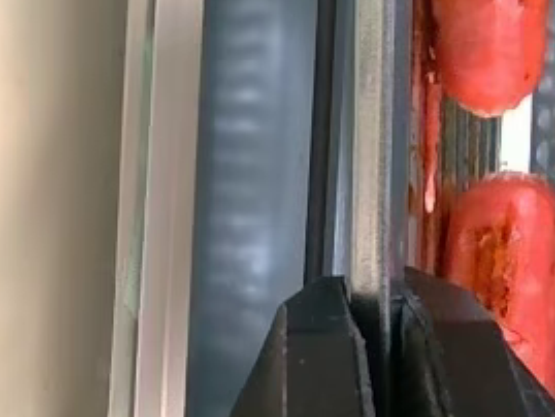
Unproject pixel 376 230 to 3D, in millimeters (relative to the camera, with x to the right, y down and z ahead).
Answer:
(10, 2, 85)

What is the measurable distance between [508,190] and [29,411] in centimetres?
17.0

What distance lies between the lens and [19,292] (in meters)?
0.23

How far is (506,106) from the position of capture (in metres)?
0.11

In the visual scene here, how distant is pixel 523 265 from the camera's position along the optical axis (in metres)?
0.12

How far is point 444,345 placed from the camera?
2.87 inches

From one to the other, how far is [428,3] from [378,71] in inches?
0.93

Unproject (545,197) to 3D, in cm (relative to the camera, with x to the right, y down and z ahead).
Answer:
(4.0, -0.2, 12.0)

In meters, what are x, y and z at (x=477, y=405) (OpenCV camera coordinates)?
(0.016, 0.016, 0.066)

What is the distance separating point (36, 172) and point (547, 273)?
0.17m

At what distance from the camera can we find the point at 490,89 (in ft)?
0.35

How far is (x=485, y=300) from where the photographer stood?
0.376 ft

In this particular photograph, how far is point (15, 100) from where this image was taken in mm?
233

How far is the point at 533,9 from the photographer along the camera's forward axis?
10.3cm

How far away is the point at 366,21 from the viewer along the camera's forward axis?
0.291ft
